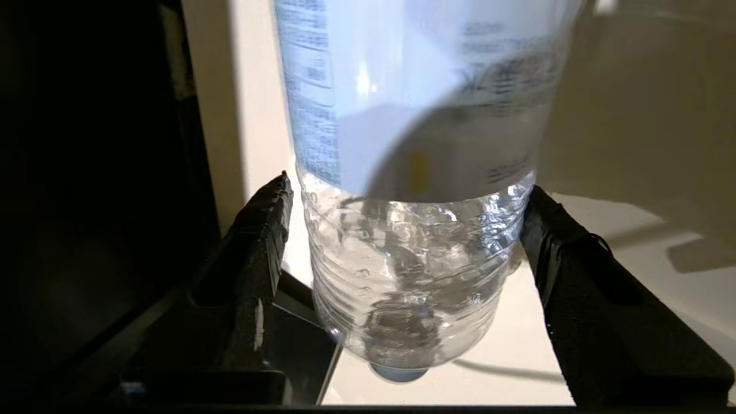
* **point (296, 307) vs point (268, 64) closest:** point (268, 64)
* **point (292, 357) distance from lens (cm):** 25.2
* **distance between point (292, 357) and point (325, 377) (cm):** 3.1
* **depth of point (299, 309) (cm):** 22.1
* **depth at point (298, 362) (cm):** 25.3
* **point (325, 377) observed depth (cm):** 26.5
